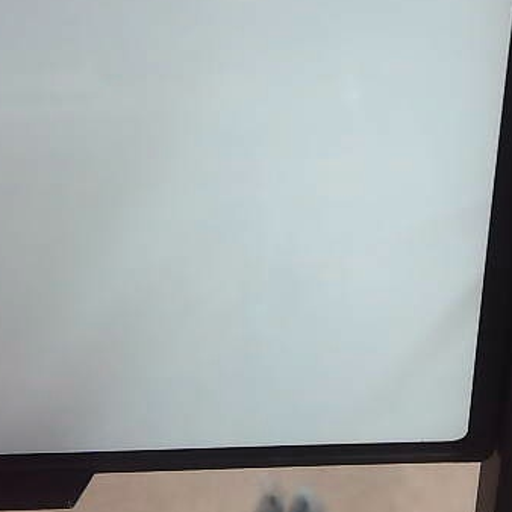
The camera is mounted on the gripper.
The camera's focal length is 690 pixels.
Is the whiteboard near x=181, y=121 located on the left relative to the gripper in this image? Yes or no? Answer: Yes
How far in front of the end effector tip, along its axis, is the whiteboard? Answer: 21.5 cm from the fingertips.
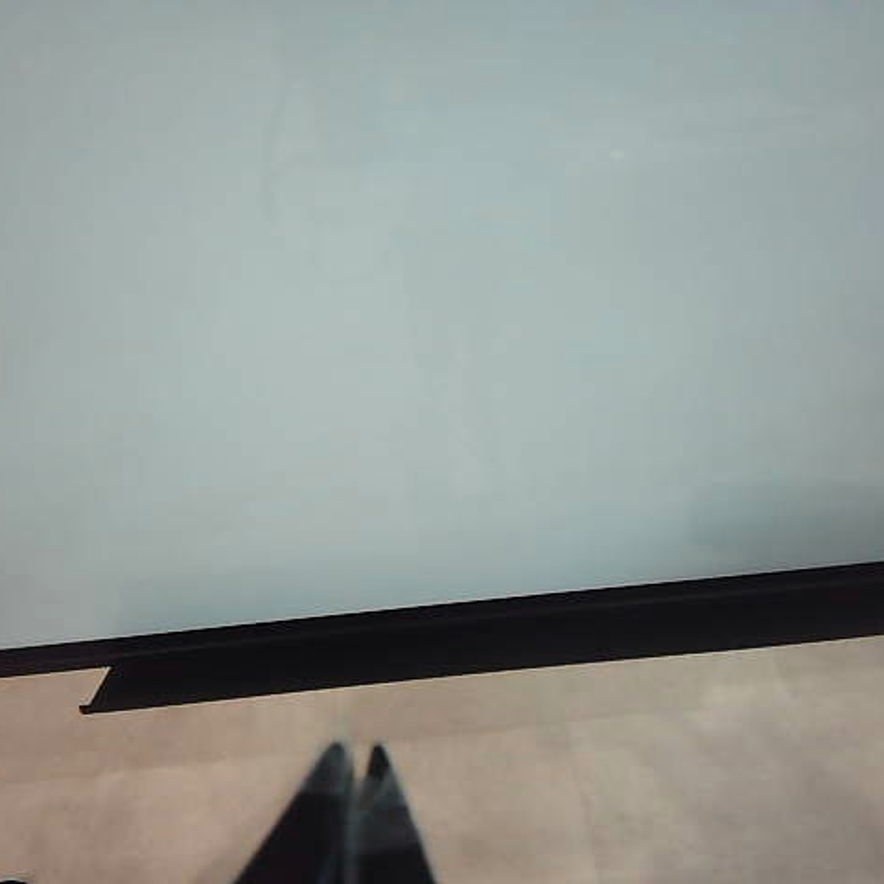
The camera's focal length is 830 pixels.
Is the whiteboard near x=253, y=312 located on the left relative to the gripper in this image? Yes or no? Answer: Yes
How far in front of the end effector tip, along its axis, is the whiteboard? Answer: 32.6 cm from the fingertips.
